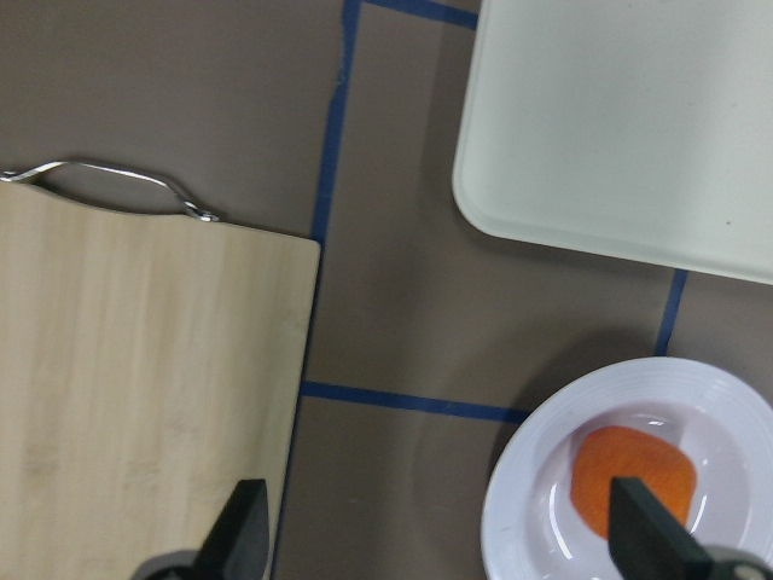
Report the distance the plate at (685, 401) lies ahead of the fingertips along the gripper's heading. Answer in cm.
20.0
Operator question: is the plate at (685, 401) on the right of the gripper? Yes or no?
Yes.
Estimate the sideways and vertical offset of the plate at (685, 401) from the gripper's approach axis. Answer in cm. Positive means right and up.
[17.7, -3.6]
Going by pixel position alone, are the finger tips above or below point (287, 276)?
Below.
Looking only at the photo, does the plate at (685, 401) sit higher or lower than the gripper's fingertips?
Higher.
